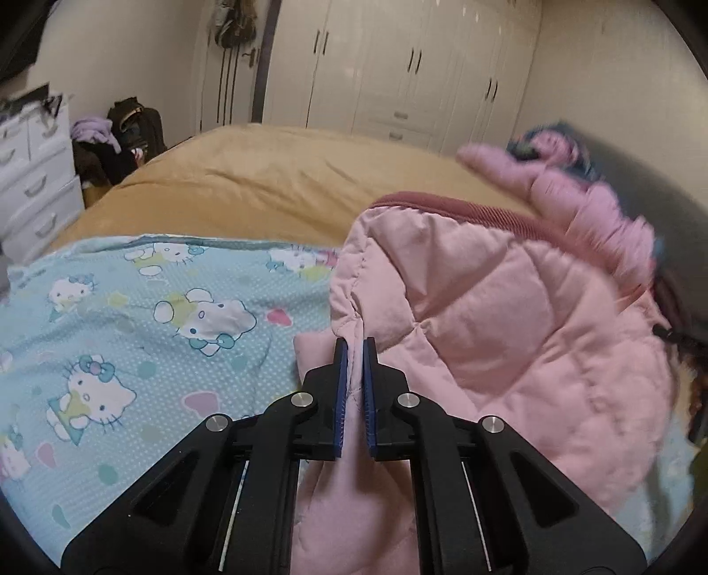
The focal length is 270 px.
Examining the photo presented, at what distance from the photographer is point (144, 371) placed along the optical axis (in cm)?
20.5

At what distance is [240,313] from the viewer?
0.281 metres

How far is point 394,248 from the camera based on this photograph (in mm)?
149

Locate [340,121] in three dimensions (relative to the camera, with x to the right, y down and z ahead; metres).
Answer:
(-0.115, -1.389, 2.079)

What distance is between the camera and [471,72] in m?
1.773

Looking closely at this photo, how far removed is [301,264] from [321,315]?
0.336 feet

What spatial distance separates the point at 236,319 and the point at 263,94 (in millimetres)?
2383

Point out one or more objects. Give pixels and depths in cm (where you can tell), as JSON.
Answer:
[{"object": "blue cartoon-cat sheet", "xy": [132, 336], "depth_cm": 22.4}, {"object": "dark bag", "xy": [132, 128]}, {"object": "pink quilted jacket", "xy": [495, 318]}, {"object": "tan blanket", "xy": [274, 181], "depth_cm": 61.4}]

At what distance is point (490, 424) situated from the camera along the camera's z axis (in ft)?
0.187

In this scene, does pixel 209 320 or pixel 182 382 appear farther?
pixel 209 320

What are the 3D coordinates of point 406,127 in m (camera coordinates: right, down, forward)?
(0.475, -1.395, 2.148)

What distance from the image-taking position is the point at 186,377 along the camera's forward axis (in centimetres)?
21.8

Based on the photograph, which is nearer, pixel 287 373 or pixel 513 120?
pixel 287 373

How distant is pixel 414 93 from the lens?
193.7cm

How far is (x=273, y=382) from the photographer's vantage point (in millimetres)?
245

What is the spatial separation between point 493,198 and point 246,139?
1.065 metres

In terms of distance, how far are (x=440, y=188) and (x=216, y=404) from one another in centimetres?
91.0

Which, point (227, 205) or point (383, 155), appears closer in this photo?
point (227, 205)
